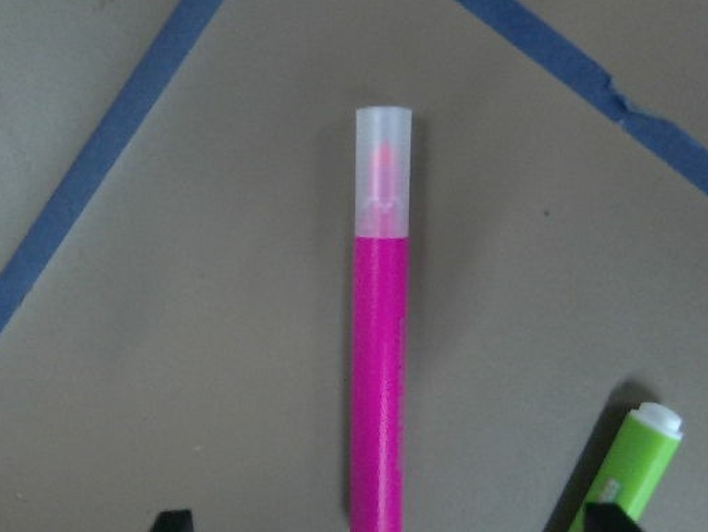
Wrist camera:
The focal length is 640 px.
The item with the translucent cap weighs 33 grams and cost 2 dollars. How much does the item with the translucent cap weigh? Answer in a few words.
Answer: 33 grams
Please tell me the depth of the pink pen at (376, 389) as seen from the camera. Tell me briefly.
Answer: Estimated at 0.18m.
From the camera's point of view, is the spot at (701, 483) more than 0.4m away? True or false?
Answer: false
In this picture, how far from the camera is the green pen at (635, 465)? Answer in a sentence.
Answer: Its depth is about 0.18m.
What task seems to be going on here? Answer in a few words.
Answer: Picking up a marker
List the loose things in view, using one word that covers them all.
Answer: Markers
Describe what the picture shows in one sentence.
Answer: A pink marker with a translucent cap and part of a green marker lie on a grey surface with strips of blue tape.
